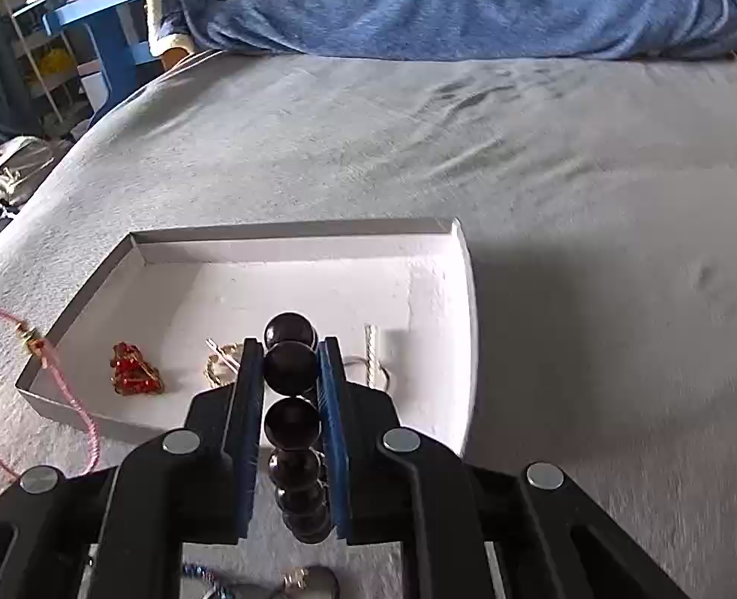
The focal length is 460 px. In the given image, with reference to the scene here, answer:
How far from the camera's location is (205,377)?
0.979 feet

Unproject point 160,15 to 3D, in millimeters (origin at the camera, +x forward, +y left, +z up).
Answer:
(839, 460, 653)

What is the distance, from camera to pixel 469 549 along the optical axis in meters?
0.058

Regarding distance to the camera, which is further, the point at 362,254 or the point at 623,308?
the point at 362,254

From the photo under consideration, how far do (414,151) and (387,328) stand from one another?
269mm

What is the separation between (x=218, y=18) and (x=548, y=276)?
94.6cm

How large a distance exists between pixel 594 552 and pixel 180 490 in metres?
0.069

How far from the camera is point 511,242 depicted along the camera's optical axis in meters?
0.369

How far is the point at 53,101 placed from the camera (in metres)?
1.669

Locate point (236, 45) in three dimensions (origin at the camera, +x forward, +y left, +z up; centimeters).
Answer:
(89.6, 28.2, 57.0)

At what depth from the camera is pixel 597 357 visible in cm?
27.5

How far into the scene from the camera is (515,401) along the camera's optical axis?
263 mm

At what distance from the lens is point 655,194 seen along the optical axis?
0.391 m

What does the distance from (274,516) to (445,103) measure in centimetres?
55.0

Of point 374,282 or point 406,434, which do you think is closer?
point 406,434

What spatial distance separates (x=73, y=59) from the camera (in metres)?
1.659

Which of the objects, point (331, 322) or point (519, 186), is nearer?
point (331, 322)
